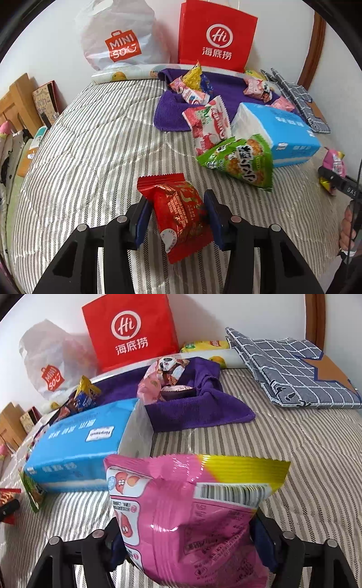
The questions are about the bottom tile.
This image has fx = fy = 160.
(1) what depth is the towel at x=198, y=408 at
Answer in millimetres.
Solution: 187 millimetres
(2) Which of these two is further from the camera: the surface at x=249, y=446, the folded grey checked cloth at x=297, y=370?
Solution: the folded grey checked cloth at x=297, y=370
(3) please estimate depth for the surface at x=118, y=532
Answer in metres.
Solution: 0.074 metres
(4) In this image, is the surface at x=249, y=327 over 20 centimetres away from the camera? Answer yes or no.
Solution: yes
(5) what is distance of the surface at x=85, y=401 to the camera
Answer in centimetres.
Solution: 29.0 centimetres
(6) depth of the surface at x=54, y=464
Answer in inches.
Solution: 4.8 inches
